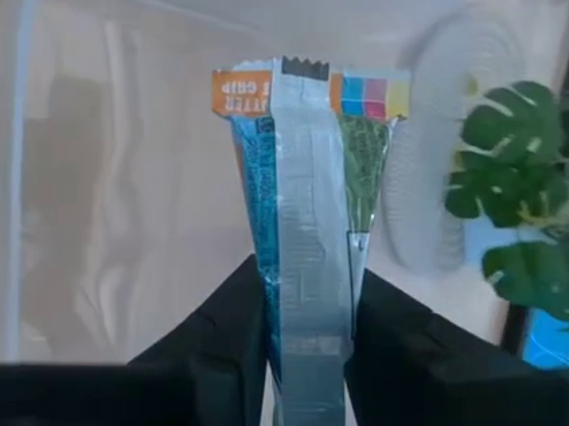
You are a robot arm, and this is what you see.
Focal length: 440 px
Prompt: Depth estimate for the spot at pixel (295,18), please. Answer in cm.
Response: 19.8 cm

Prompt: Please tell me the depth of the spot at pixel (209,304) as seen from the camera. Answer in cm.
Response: 7.7 cm

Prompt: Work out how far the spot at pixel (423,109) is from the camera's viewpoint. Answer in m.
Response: 0.270 m

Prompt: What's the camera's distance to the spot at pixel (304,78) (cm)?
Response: 8.3 cm

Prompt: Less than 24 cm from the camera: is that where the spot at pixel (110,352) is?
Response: Yes

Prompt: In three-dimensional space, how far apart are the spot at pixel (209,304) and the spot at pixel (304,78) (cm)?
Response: 4.6 cm

